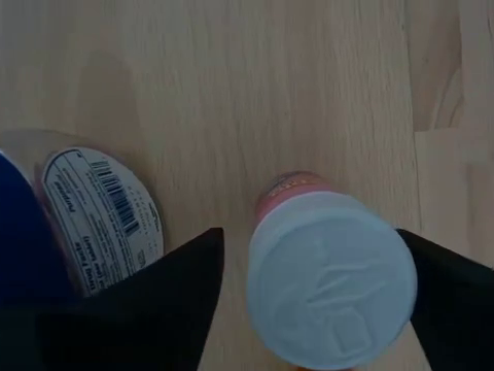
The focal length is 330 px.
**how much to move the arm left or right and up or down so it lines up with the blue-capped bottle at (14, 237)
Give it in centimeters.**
Left 6.5 centimeters; up 2.3 centimeters

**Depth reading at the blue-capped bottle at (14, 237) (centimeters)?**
6.7 centimeters

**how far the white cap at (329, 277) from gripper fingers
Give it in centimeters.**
4.2 centimeters

